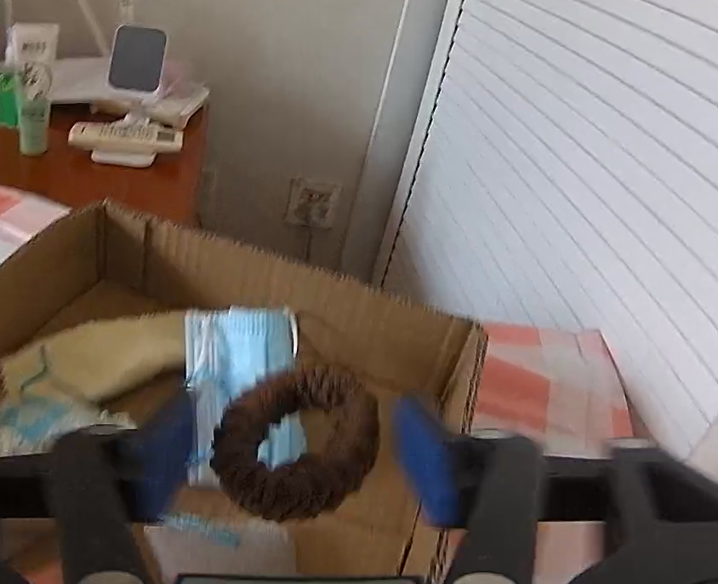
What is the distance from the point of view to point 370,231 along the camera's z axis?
1115mm

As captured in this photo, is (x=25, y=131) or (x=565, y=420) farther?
(x=25, y=131)

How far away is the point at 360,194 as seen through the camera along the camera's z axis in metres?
1.081

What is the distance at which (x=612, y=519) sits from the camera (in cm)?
7.8

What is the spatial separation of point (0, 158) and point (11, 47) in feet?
0.463

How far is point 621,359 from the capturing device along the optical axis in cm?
47.8

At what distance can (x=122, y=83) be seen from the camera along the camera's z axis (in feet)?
2.219

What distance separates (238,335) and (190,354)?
2.6 centimetres

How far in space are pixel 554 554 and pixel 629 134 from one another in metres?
0.344

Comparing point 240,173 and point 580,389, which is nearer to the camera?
point 580,389

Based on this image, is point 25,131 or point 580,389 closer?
point 580,389

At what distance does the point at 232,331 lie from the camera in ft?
0.981

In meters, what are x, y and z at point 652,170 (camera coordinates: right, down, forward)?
(0.233, -0.092, 0.454)

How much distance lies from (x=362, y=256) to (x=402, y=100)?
29.9 cm

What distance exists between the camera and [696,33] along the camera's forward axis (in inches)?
15.65

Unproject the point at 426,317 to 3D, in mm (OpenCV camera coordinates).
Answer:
(39, 15, 365)

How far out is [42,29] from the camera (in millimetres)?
587
